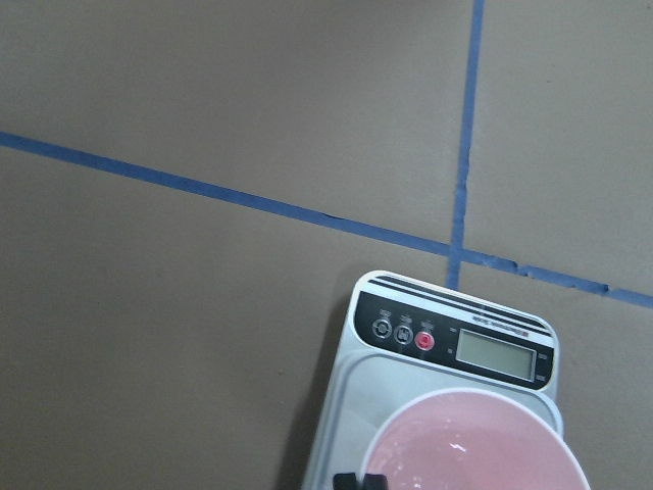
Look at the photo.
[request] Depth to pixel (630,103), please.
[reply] It's about 0.438 m away.
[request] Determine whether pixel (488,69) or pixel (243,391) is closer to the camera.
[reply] Looks like pixel (243,391).
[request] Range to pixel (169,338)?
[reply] That's 0.299 m.
